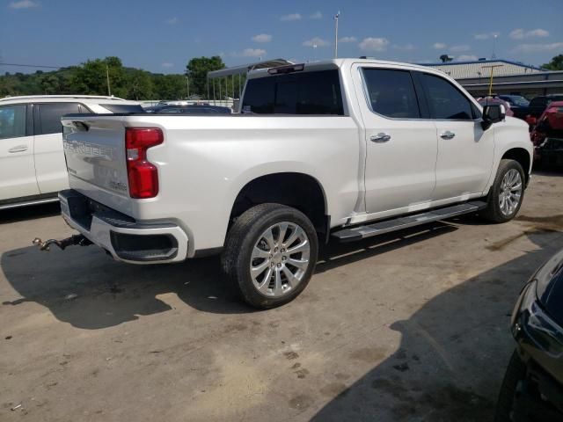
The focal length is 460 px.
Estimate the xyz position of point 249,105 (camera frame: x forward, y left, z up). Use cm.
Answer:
(529, 37, 120)

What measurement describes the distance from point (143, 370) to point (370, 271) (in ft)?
7.88

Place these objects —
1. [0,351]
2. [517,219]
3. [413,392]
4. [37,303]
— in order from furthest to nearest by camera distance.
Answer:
1. [517,219]
2. [37,303]
3. [0,351]
4. [413,392]

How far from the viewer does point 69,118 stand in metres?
3.89

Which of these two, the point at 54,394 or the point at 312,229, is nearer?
the point at 54,394

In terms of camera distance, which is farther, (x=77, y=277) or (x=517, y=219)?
(x=517, y=219)

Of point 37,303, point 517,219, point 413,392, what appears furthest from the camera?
point 517,219

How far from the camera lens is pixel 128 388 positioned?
2793 mm

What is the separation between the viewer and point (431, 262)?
4.75 m

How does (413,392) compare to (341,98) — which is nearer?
(413,392)

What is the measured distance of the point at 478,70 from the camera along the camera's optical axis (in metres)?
52.4

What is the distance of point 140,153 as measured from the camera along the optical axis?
2.99m

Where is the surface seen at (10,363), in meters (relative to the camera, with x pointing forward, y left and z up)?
(3.08, 1.80, -1.02)

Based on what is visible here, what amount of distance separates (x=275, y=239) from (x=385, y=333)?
1089 mm

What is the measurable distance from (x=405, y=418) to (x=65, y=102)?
6.60m

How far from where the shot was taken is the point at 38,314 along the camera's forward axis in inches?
149

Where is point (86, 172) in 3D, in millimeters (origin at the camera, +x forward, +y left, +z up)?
(3734, 1572, 309)

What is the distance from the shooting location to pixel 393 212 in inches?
181

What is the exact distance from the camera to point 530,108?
17.4 m

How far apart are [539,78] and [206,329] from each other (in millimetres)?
48609

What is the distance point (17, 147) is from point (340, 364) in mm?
5700

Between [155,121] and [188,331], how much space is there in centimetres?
155

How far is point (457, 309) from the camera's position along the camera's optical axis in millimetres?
3701
